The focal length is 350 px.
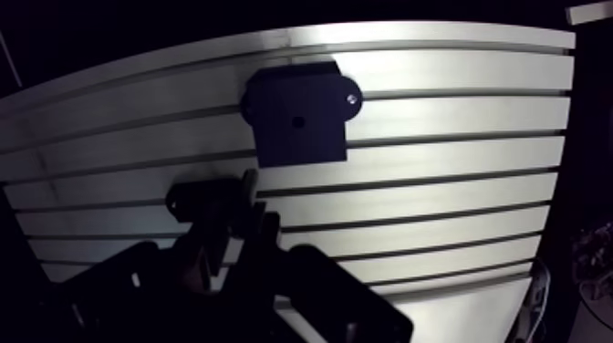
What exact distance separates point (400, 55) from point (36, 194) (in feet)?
1.670

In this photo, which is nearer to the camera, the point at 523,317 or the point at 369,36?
the point at 369,36

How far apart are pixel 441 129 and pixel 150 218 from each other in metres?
0.357

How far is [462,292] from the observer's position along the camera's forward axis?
44.2cm

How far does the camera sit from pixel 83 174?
1.257 feet

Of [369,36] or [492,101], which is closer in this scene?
[369,36]

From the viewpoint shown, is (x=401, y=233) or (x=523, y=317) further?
(x=523, y=317)

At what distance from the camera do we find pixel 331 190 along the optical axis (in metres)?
0.386

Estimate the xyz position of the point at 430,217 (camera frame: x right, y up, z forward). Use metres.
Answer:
(0.153, -0.044, 0.401)

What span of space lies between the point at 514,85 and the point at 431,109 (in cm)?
10.3

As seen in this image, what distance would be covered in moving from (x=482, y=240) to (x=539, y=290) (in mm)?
167

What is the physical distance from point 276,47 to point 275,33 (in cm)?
1.4

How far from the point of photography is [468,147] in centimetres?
35.4

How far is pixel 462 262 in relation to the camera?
1.408 feet

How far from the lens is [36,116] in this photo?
1.128ft

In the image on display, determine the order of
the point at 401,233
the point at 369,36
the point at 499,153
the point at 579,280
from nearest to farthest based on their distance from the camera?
the point at 369,36
the point at 499,153
the point at 401,233
the point at 579,280

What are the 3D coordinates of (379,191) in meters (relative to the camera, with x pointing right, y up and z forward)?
(0.085, -0.011, 0.381)

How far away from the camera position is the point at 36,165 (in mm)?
376

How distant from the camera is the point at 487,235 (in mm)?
408

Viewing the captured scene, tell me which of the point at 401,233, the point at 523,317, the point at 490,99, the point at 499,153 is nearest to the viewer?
the point at 490,99

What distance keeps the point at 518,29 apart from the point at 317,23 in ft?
0.696

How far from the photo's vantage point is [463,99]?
329 millimetres

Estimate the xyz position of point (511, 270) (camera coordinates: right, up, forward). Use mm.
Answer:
(308, -132, 438)
